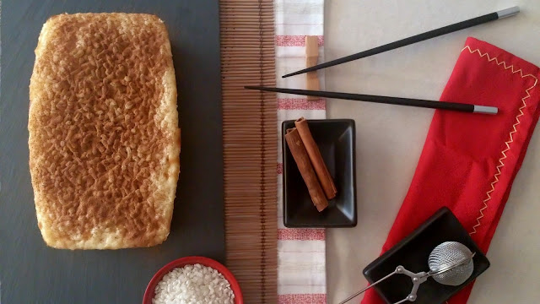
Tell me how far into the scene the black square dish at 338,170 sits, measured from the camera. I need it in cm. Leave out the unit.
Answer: 57.2
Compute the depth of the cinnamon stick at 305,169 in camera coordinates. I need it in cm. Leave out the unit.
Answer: 55.5
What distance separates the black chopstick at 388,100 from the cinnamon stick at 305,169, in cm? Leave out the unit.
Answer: 10.0
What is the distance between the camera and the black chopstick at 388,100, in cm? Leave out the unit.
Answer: 56.8
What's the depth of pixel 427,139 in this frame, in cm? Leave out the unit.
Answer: 58.4
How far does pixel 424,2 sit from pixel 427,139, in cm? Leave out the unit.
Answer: 13.5
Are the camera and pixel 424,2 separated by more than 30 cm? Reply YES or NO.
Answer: YES
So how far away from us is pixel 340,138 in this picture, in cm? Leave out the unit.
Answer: 56.9
